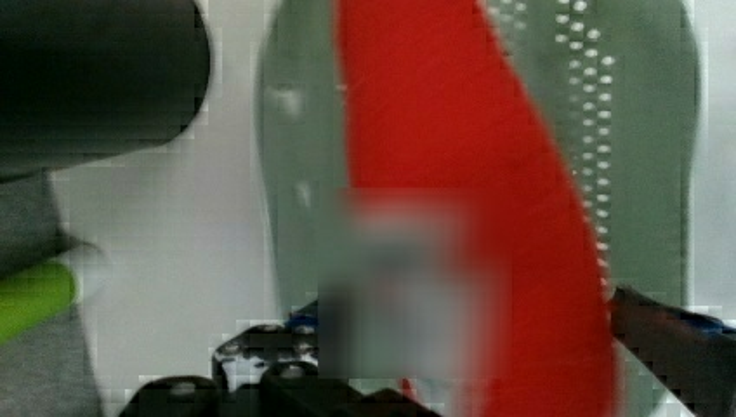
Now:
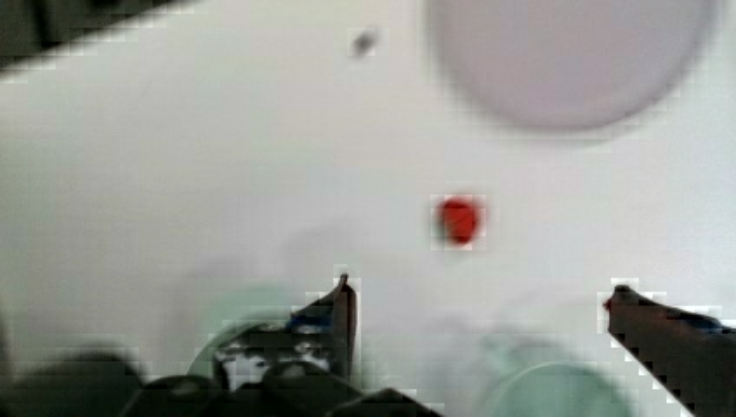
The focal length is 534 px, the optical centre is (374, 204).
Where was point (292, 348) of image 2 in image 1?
on the gripper
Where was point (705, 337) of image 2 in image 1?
on the gripper
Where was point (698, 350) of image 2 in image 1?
on the gripper
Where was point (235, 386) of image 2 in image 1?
on the gripper
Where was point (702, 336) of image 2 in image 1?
on the gripper
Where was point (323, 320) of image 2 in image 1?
on the gripper
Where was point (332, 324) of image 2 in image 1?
on the gripper
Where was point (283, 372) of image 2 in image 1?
on the gripper
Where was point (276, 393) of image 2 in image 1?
on the gripper
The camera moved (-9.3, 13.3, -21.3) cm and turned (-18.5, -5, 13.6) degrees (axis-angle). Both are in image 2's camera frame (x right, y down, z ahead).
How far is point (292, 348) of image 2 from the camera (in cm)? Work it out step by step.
Same point in image 1: it moves with the camera, so can't triangulate
Depth by eye ~ 11.8 cm
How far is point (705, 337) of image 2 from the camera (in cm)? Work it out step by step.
Same point in image 1: it moves with the camera, so can't triangulate
Depth by eye ~ 12.4 cm
